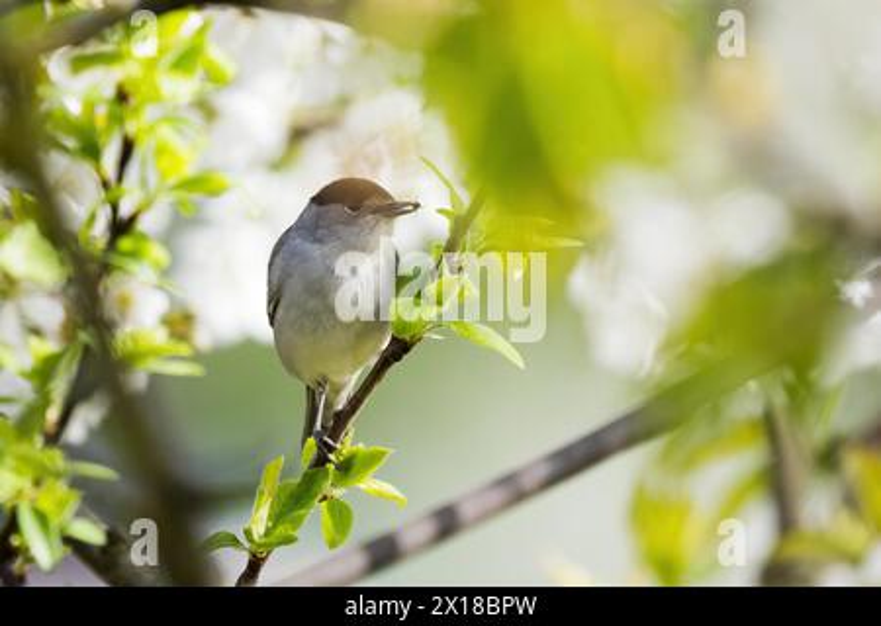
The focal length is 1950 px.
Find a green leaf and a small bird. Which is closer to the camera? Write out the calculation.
Green leaf: pixel (155, 353), depth ≈ 75.6 cm
Small bird: pixel (322, 286), depth ≈ 90.0 cm
Compare the depths: 75.6 < 90.0
Closer to the camera: green leaf
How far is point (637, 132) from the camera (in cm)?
40.7
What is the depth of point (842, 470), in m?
0.604
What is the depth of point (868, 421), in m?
0.605
